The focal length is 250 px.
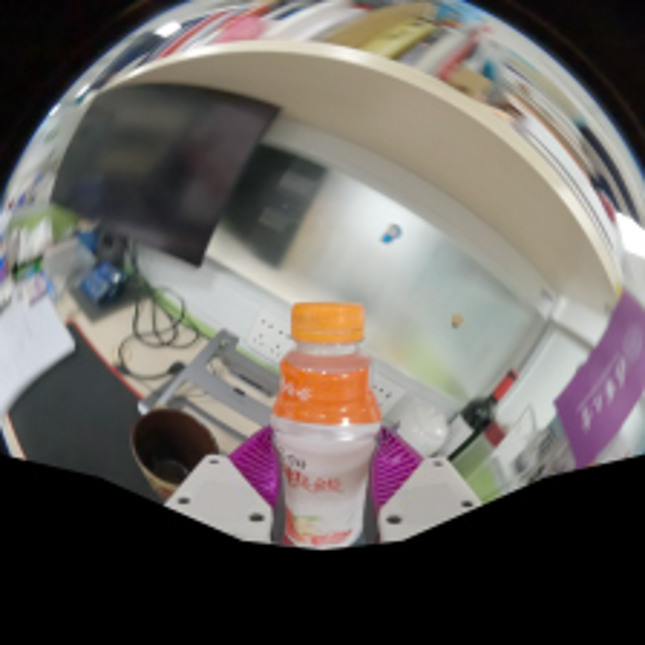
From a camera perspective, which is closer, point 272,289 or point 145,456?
point 145,456

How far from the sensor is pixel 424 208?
37.1cm

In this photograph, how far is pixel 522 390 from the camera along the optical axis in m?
0.374

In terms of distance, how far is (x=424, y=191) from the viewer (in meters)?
0.358

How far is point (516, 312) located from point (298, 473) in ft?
1.667

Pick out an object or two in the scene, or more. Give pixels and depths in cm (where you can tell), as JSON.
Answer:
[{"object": "bench", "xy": [107, 338]}, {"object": "dark cup", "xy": [177, 447], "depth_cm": 23.1}, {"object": "small clear bottle", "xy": [323, 427]}]

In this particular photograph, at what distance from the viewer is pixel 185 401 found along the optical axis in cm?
32.7

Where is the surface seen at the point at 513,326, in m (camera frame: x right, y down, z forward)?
(0.392, 0.012, 0.408)

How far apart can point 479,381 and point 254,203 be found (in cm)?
58.8

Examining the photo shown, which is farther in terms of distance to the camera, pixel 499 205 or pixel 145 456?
pixel 499 205

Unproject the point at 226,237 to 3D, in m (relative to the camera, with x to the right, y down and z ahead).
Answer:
(-0.195, -0.166, 0.455)

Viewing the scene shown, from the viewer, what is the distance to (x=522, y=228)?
0.254 meters

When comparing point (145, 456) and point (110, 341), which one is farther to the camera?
point (110, 341)

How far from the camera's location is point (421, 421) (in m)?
0.380

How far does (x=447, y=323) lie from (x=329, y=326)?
40.9 cm

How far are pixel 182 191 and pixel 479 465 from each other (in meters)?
0.671

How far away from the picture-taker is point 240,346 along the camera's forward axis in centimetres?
48.7

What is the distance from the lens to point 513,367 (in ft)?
1.361
